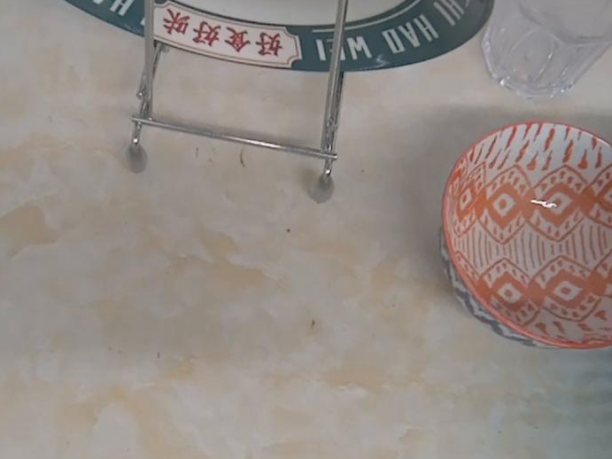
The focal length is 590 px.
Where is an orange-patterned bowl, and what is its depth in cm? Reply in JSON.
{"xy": [557, 223], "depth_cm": 33.4}
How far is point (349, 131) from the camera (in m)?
0.368
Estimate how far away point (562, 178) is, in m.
0.324
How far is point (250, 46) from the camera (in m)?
0.331
